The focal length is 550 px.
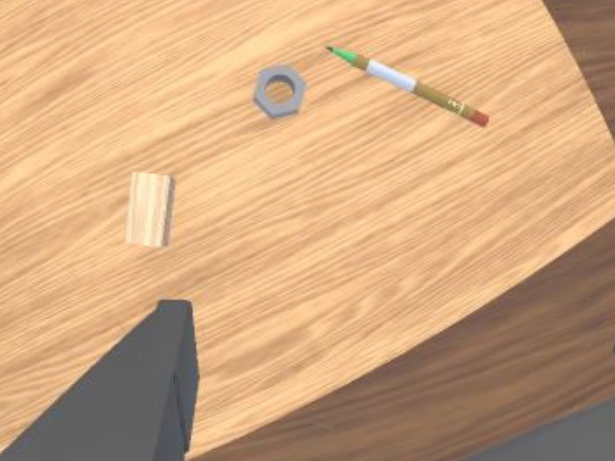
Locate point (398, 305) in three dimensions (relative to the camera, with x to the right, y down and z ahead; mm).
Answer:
(65, 53, 381)

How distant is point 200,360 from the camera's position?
36.6 cm

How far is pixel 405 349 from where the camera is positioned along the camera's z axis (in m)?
0.382

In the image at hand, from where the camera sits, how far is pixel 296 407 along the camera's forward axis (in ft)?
1.226

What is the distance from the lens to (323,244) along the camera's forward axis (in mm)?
375

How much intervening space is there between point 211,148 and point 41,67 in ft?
0.467

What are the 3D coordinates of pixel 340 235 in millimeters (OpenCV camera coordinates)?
(23, 4, 376)

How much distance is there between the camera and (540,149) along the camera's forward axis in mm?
393

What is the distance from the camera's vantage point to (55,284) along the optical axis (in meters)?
0.355

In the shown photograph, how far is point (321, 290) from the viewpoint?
375 millimetres

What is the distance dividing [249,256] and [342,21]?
0.181 meters

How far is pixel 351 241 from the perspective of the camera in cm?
37.7

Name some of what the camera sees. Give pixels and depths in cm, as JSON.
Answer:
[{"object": "nut", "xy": [286, 78], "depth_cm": 35.9}, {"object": "pen", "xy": [412, 86], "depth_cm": 37.2}, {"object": "block", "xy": [149, 209], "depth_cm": 33.5}]
